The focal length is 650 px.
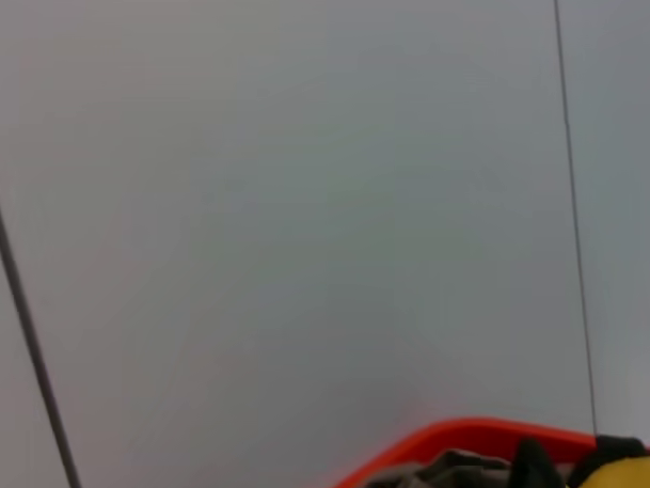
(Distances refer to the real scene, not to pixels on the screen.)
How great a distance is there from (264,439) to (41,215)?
0.171m

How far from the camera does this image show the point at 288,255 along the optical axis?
36.2 cm

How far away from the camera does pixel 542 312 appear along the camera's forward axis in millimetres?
486

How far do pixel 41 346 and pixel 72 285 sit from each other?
3.0 centimetres

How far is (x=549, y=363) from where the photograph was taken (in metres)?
0.497

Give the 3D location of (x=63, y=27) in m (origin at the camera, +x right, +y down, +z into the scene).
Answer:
(-0.115, -0.096, 0.289)

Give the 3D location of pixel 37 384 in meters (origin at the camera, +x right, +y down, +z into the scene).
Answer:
(-0.131, 0.064, 0.298)

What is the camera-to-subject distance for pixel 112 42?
0.986 feet

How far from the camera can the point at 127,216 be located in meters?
0.311

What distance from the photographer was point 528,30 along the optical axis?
44.4 centimetres

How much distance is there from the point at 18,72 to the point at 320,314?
7.81 inches

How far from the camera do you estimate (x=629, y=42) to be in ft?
1.682

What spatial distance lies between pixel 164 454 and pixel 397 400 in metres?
0.155

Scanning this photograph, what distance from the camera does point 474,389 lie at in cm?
45.7

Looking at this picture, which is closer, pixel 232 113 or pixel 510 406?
pixel 232 113

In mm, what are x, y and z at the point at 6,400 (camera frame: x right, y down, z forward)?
(-141, 70, 289)

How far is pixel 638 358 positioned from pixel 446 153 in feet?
0.910

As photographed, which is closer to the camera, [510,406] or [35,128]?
[35,128]

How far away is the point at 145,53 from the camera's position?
1.013ft

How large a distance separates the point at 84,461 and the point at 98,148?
149mm

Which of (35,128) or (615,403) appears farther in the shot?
(615,403)
